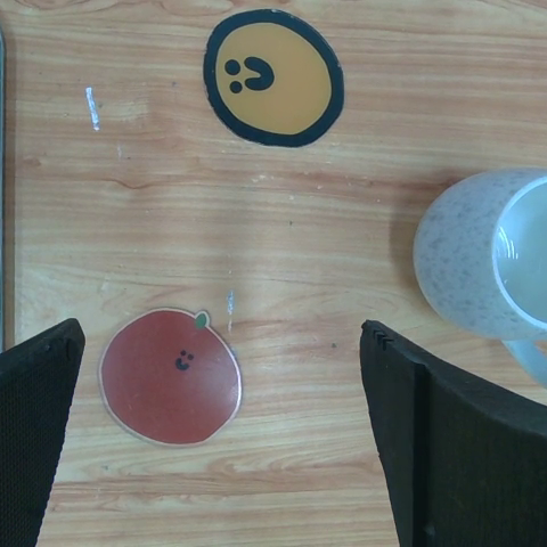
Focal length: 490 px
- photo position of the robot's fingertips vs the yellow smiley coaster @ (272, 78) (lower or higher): Lower
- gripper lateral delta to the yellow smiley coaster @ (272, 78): Right: 25mm
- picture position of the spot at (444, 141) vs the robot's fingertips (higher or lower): Higher
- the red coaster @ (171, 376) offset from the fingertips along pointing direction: 63mm
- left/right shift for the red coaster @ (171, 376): Left: 37mm
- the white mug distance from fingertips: 239mm
